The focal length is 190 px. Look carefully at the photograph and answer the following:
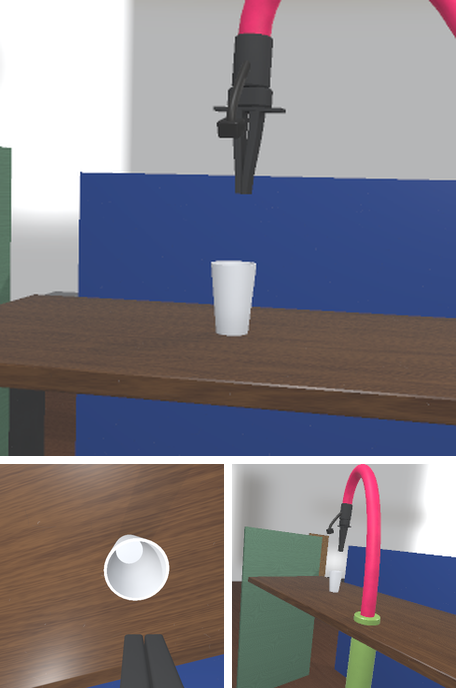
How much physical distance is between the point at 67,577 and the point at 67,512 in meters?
0.101

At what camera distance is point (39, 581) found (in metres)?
0.315

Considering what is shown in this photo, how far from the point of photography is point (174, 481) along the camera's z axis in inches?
10.25

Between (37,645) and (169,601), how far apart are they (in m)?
0.261

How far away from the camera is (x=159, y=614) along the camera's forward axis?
335 millimetres

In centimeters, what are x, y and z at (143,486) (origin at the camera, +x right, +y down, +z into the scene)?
(4.5, -12.8, 26.4)

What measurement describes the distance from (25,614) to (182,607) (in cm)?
28.0

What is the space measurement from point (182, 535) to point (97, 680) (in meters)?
0.331

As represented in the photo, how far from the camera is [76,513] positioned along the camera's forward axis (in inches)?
10.95

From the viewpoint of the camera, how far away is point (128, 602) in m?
0.327

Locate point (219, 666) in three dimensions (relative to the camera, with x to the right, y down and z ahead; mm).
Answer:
(364, 306, 608)

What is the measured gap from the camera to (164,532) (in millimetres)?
285

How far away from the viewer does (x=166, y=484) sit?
0.262 metres

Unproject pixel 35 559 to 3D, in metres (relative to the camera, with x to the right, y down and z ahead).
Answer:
(-0.121, -0.026, 0.303)

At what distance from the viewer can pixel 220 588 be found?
0.316 m

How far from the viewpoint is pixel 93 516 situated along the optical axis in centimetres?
27.9
